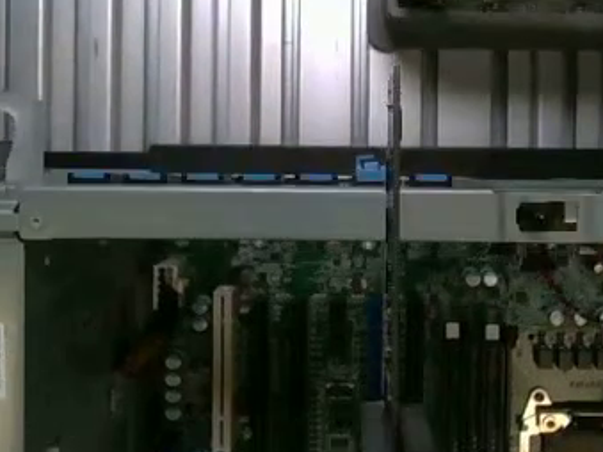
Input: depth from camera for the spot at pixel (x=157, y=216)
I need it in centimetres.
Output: 23.2
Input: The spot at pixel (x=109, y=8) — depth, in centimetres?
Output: 39.5
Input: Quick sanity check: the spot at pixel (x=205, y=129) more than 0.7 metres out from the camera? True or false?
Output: False.
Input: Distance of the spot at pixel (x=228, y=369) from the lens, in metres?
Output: 0.377
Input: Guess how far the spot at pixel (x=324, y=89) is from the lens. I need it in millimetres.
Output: 392
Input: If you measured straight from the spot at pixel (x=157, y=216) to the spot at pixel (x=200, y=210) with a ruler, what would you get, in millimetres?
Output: 14
